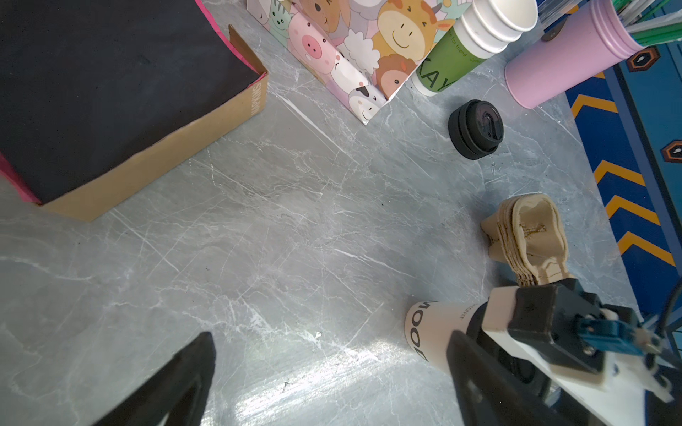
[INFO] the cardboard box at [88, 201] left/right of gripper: left
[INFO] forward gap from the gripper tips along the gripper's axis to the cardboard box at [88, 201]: 111 mm
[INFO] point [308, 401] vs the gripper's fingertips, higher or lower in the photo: lower
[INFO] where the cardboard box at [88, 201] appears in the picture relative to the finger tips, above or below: above
